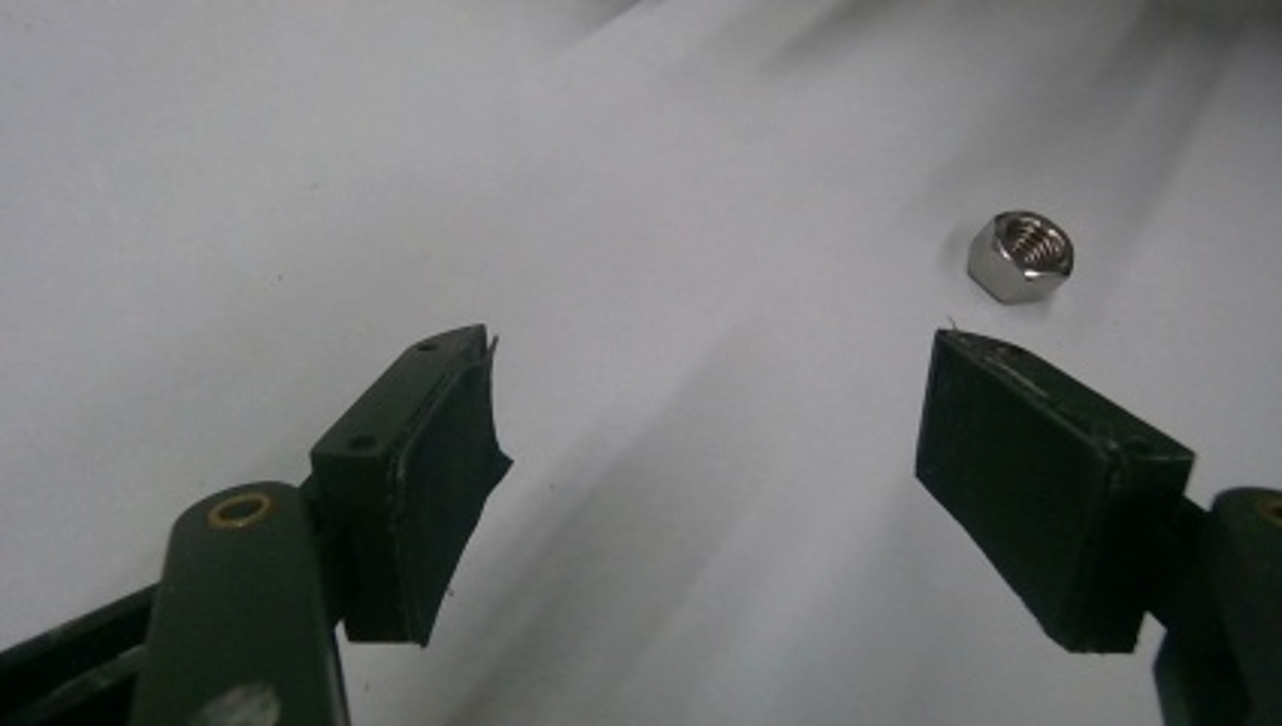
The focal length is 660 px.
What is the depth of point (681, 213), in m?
0.172
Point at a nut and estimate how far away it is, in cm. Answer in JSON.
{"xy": [1020, 249], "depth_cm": 16.2}
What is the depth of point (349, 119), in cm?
17.5
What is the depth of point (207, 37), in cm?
18.3
